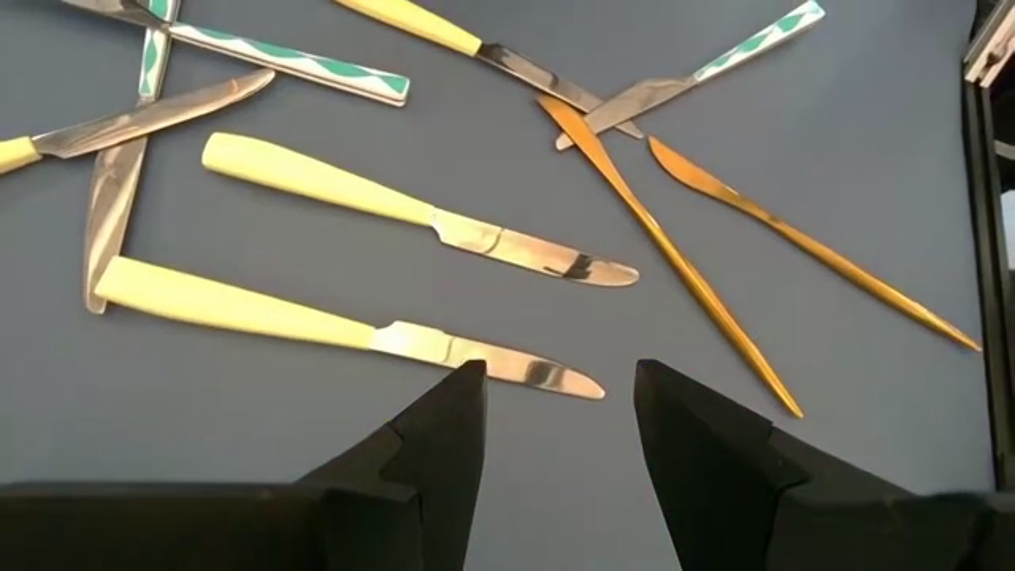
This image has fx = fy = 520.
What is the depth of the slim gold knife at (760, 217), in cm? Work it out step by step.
Physical size ~ 20.5 cm
Edge pixels: (653, 150), (958, 341)
Apparent size = sqrt((958 - 653)**2 + (341 - 150)**2) = 360 px
Distance = focal length * physical size / apparent size = 520 * 20.5 / 360 = 29.6 cm
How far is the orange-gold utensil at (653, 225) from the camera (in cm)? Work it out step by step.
Physical size ~ 21.3 cm
Edge pixels: (551, 98), (801, 410)
Apparent size = sqrt((801 - 551)**2 + (410 - 98)**2) = 400 px
Distance = focal length * physical size / apparent size = 520 * 21.3 / 400 = 27.7 cm
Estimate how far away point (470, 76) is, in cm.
29.0
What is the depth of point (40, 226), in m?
0.219
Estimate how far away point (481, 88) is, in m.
0.289
